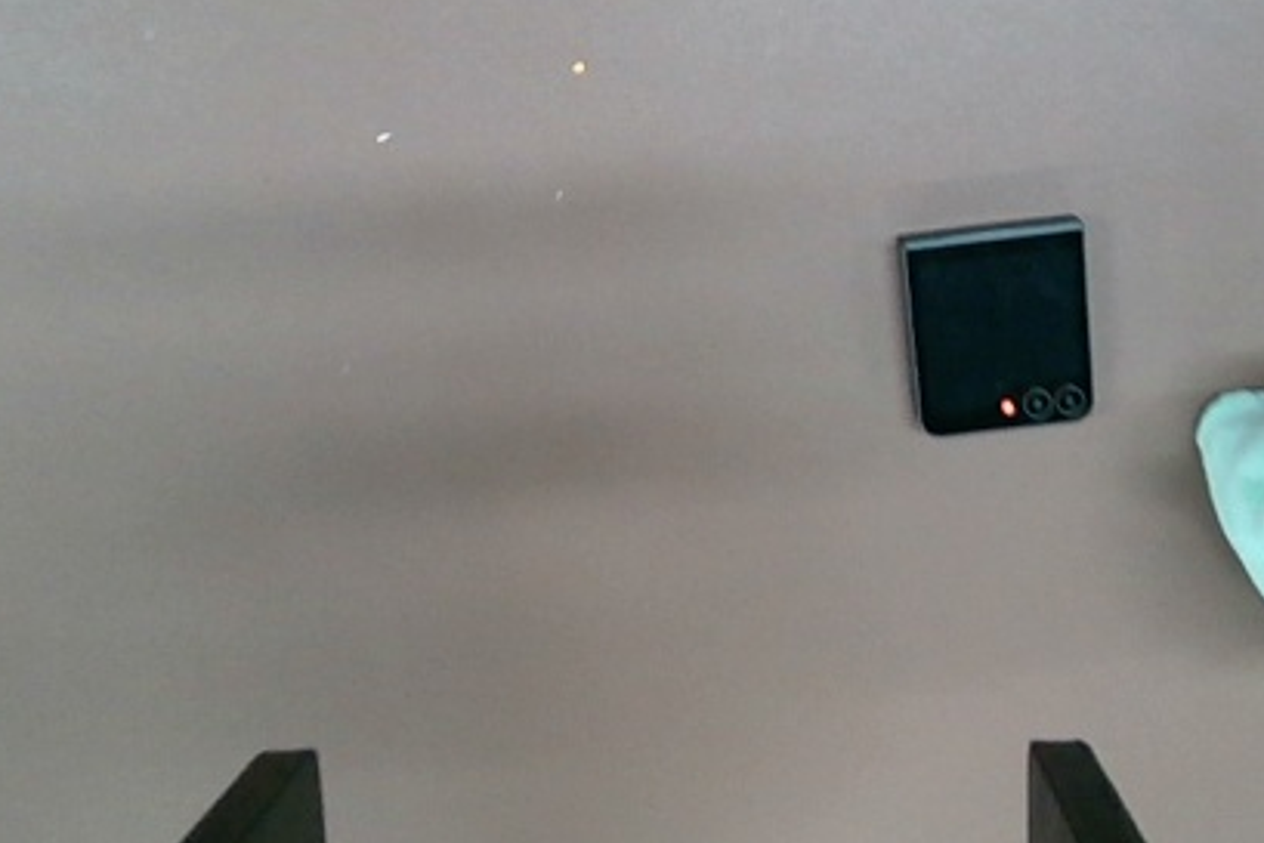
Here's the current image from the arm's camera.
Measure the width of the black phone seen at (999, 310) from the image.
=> Around 7.0 centimetres across.
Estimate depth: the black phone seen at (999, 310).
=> Close to 47.5 centimetres.
